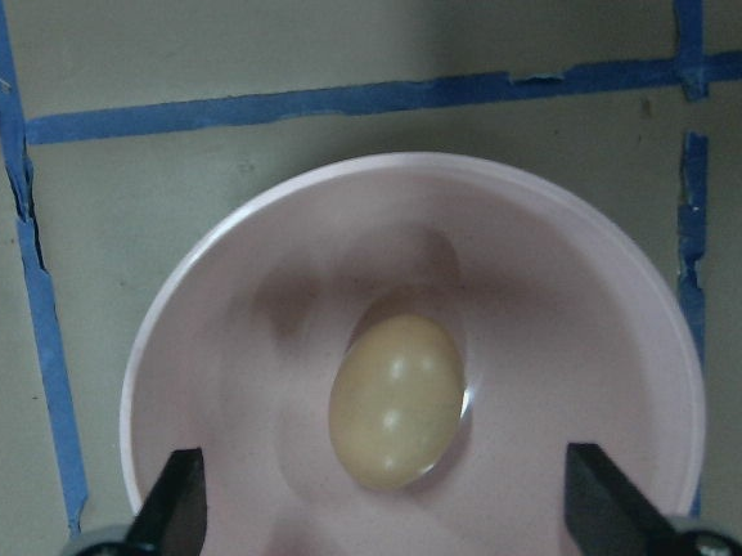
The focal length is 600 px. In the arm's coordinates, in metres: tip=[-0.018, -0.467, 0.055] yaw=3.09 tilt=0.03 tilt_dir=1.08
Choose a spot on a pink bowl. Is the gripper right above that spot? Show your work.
Pink bowl: pixel (563, 318)
Going straight down, the gripper lands at: (375, 422)
Error right in the image ≈ 0.061 m
Error up in the image ≈ 0.030 m
Image right, in the arm's axes = (cos(yaw), sin(yaw)) = (cos(3.09), sin(3.09)) = (-0.999, 0.052)
Image up, in the arm's axes = (-sin(yaw), cos(yaw)) = (-0.052, -0.999)
Move = error right × image right + error up × image up = 0.061 × (-0.999, 0.052) + 0.030 × (-0.052, -0.999) = (-0.062, -0.027) m
New position = tip + move = (-0.018, -0.467) + (-0.062, -0.027) = (-0.080, -0.494) m
Distance to move = √((-0.062)² + (-0.027)²) = 0.068 m
Lined up (within 0.02 m)? 0.068 ≥ 0.02, so no
